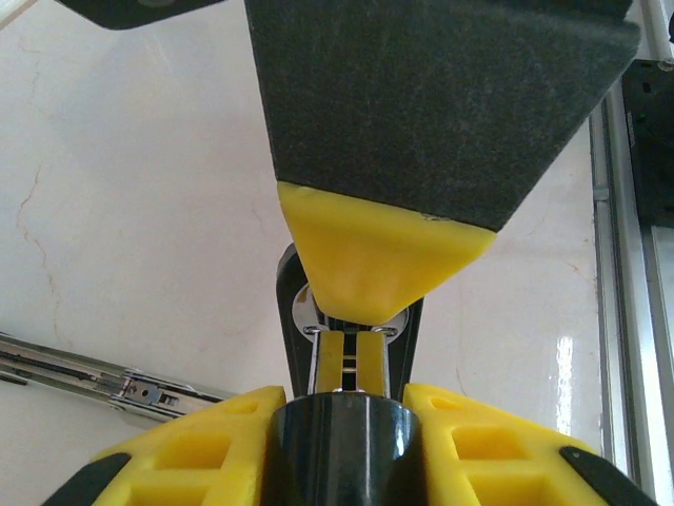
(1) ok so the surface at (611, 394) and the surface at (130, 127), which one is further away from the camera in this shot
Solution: surface at (130, 127)
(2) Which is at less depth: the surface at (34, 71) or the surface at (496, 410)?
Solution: surface at (496, 410)
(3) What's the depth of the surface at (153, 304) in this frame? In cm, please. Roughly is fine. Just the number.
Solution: 30
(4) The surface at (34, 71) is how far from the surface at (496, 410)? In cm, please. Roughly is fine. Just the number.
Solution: 60
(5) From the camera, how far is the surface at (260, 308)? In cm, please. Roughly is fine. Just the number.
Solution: 29
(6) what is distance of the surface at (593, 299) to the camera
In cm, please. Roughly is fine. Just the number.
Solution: 28
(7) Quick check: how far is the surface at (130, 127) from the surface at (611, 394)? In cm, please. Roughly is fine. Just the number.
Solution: 46
